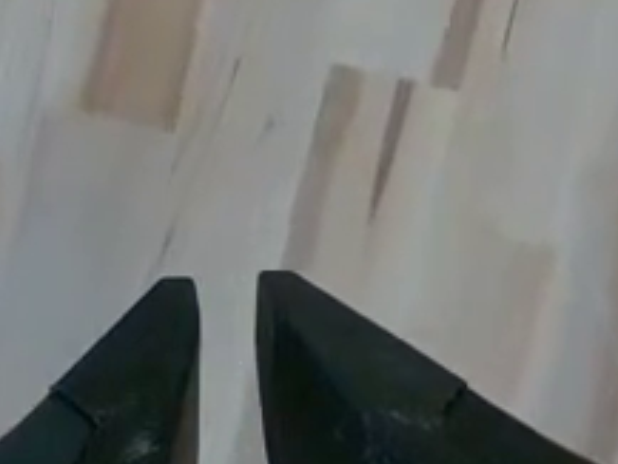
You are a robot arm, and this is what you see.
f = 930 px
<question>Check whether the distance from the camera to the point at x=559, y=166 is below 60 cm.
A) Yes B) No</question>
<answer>A</answer>
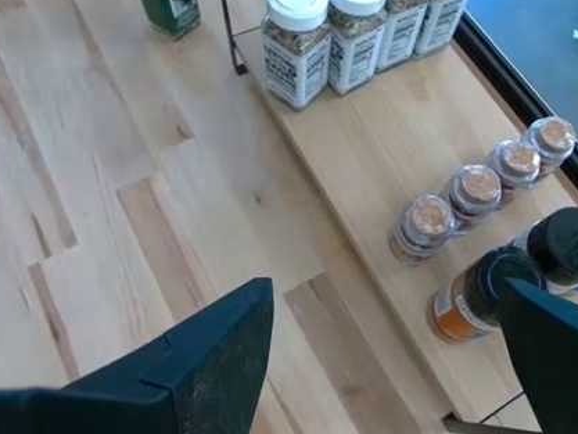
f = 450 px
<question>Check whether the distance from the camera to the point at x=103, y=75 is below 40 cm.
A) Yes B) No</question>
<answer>B</answer>
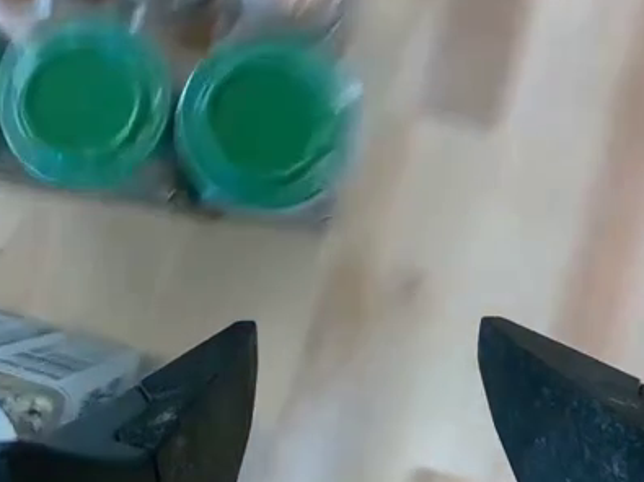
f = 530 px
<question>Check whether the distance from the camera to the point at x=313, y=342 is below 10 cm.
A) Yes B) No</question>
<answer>B</answer>
